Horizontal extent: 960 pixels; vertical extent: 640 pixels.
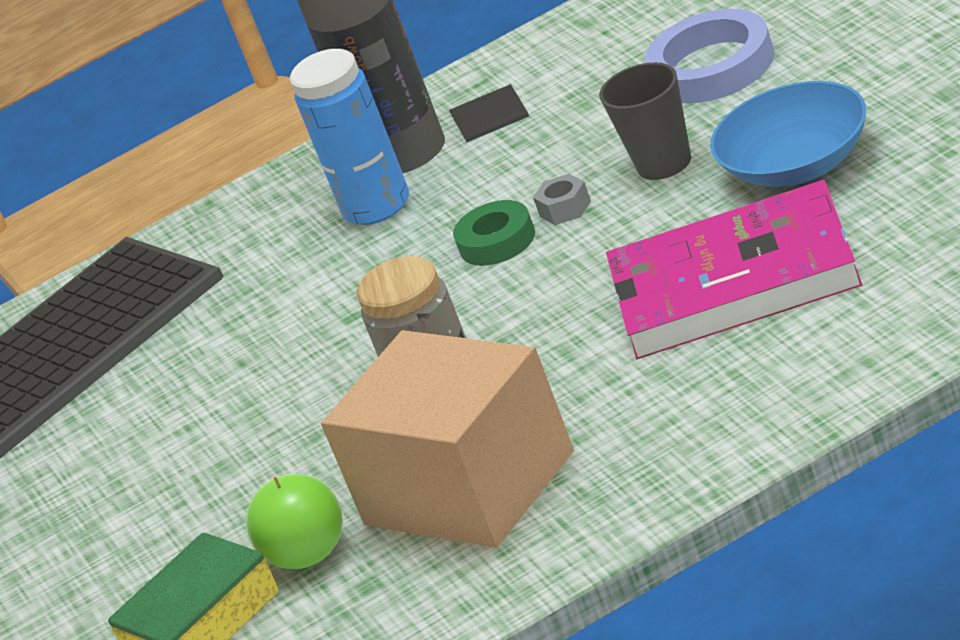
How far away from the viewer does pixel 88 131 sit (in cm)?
521.5

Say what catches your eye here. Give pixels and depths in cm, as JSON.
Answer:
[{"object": "book", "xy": [732, 269], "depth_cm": 259.9}]

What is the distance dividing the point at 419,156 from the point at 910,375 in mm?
610

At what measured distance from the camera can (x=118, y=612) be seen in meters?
2.46

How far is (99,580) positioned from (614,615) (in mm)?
1375

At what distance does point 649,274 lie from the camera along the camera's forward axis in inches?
103.53

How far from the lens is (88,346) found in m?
2.82

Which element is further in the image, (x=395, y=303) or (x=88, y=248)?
(x=88, y=248)

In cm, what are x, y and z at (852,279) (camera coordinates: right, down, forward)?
(28.2, -3.1, 256.8)

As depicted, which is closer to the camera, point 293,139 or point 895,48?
point 895,48

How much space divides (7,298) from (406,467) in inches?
99.11

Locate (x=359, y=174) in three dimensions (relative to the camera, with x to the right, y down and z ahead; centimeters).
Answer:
(-10.1, -12.2, 283.3)

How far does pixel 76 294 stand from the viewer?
9.500 ft

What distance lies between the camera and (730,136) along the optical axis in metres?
2.75

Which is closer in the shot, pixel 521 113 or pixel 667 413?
pixel 667 413

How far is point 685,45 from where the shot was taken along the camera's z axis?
2926mm

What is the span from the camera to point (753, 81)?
286.0 cm

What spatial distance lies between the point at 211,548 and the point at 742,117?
1.957ft
